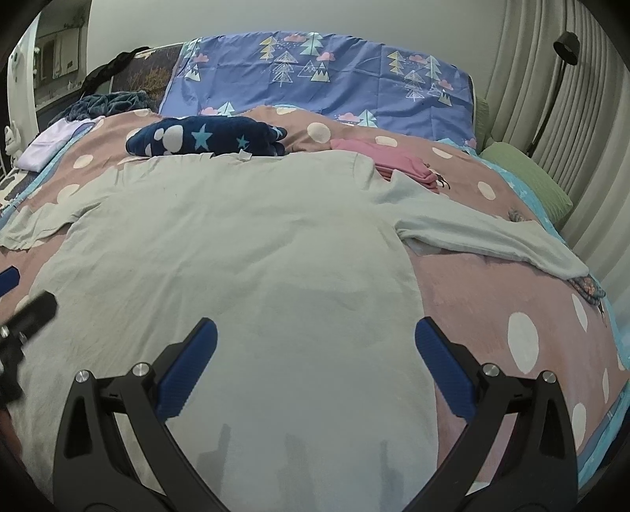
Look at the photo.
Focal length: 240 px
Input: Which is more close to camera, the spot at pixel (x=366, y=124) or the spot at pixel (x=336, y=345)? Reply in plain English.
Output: The closer one is the spot at pixel (x=336, y=345).
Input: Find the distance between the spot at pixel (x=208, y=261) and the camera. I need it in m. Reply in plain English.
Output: 0.21 metres, roughly.
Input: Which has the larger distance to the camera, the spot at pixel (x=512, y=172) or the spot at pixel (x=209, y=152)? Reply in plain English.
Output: The spot at pixel (x=512, y=172) is farther.
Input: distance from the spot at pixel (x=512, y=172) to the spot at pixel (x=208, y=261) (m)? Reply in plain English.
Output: Around 1.11 metres.
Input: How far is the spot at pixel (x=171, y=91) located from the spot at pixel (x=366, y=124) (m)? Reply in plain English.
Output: approx 0.88 metres
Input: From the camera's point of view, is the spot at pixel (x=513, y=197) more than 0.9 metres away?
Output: No
